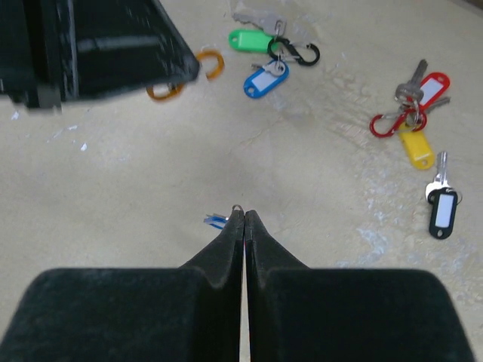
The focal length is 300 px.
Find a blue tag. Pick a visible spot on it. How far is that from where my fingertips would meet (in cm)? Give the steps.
Where the fingertips would meet: at (244, 216), depth: about 15.0 cm
Blue tag: at (260, 82), depth: about 28.1 cm
Ahead = object depth - fingertip depth = 28.1 - 15.0 = 13.1 cm
Right of the fingertips: about 1.5 cm
Down from the fingertips: about -11.3 cm
Straight-line distance = sqrt(ahead^2 + right^2 + down^2) = sqrt(13.1^2 + 1.5^2 + (-11.3)^2) = 17.4 cm
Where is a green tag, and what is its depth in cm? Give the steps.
Position in the image: (242, 39)
Edges: (228, 38), (269, 42)
Apparent size = sqrt((269 - 228)^2 + (42 - 38)^2) = 41 px
True size: about 4.0 cm
Depth = focal length * true size / apparent size = 300 * 4.0 / 41 = 29.3 cm
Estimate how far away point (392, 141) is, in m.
0.282
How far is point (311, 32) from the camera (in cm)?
29.1
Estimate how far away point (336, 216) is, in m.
0.272
